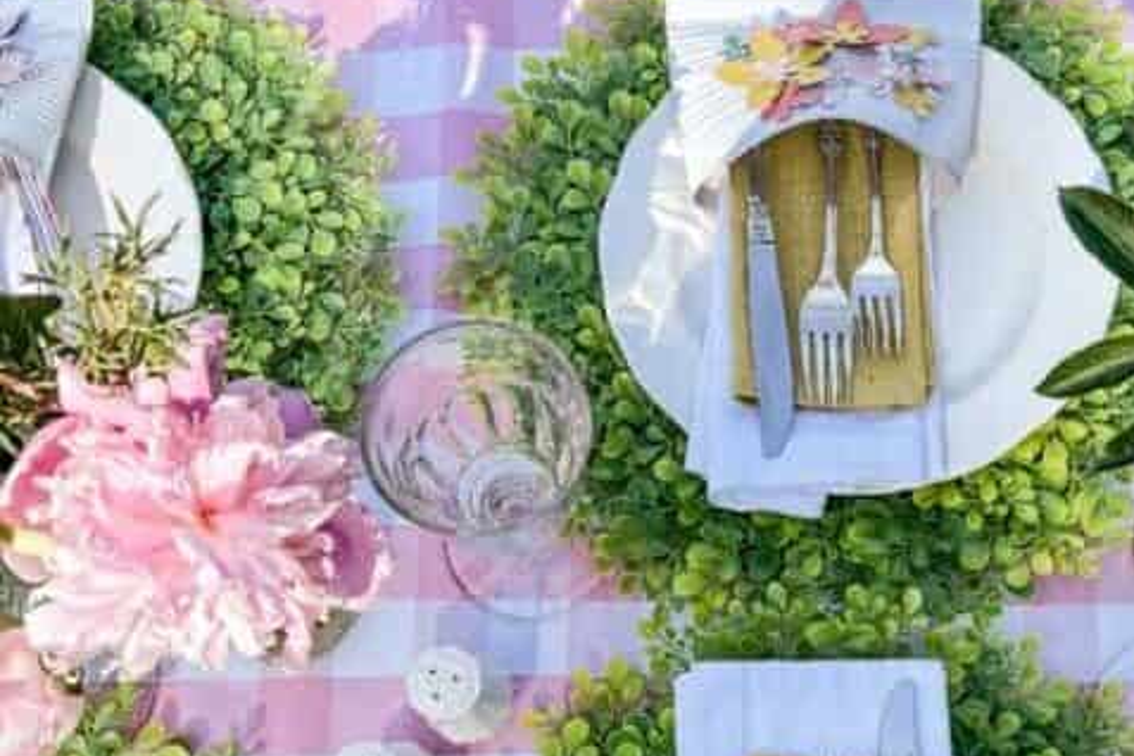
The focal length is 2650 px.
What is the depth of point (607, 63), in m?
1.363
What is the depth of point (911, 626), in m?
1.269
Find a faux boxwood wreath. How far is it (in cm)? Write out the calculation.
Location: (647, 448)
Edge pixels: (505, 98), (1125, 512)
Span in the image = √((1125 - 505)² + (512 - 98)²) = 746 px
Physical span ≈ 37.1 cm
Distance = focal length · physical span / span in the image = 2650 · 37.1 / 746 = 131.8 cm
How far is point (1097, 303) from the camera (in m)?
1.280
